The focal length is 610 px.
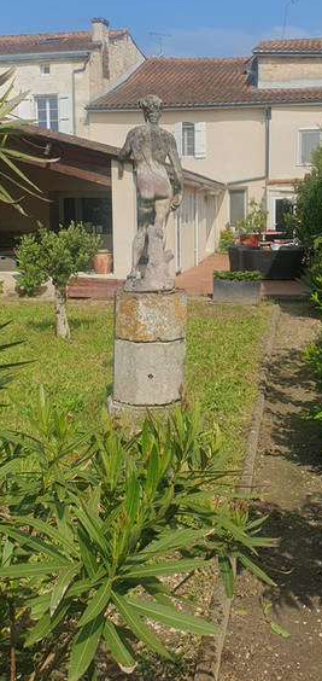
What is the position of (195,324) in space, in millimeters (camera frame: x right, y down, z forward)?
(644, -310, 11180)

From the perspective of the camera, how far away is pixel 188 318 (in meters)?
11.8

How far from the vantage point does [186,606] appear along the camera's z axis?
3.55 meters

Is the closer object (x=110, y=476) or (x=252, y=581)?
(x=110, y=476)

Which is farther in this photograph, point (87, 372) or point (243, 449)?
point (87, 372)

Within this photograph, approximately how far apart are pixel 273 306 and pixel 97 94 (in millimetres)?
16030

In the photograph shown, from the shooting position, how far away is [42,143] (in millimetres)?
15606

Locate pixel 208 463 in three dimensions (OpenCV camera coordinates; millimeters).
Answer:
(138, 355, 1818)

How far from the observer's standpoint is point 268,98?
23093 millimetres

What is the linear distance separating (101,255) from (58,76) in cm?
1152

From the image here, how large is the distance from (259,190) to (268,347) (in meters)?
16.1

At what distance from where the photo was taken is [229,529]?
1.56m

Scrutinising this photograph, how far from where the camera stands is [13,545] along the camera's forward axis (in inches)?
63.5

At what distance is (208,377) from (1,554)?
6252 mm

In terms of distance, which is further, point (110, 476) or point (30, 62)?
point (30, 62)

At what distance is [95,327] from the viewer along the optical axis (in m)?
11.1

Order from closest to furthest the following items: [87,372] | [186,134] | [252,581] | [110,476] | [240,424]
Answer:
1. [110,476]
2. [252,581]
3. [240,424]
4. [87,372]
5. [186,134]

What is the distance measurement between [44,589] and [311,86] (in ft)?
81.2

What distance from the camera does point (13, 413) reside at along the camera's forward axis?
626 cm

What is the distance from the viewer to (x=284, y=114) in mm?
23062

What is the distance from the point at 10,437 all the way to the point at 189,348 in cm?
757

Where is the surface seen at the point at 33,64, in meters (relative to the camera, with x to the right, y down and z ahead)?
(-5.37, -11.55, 24.67)

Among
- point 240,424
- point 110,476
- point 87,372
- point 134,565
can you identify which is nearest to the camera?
point 134,565
